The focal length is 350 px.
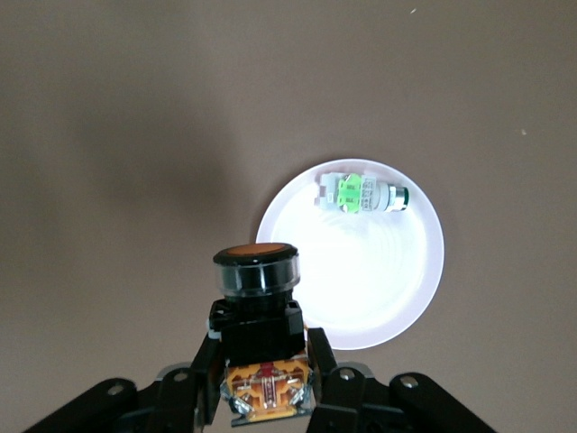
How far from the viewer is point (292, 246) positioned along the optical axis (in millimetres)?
145

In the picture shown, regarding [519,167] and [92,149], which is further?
[519,167]

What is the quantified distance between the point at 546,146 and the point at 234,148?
1.057 ft

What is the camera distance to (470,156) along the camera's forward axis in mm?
355

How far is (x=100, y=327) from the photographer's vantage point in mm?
334

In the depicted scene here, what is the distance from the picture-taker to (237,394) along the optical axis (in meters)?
0.134

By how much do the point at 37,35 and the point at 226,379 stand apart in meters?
0.349

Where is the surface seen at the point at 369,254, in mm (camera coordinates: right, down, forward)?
(79, 37, 351)

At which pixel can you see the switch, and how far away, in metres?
[256,319], 0.133 metres

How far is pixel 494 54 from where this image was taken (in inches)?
13.70

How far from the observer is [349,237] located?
0.348 meters

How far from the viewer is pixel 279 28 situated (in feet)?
1.076

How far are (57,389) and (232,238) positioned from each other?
0.733 ft

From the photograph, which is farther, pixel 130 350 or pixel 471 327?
pixel 471 327

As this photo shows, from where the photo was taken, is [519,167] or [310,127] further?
[519,167]

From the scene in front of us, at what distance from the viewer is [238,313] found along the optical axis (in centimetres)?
13.5

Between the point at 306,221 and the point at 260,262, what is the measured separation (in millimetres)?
214

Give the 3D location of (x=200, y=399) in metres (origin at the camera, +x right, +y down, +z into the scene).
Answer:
(-0.030, 0.061, 0.116)
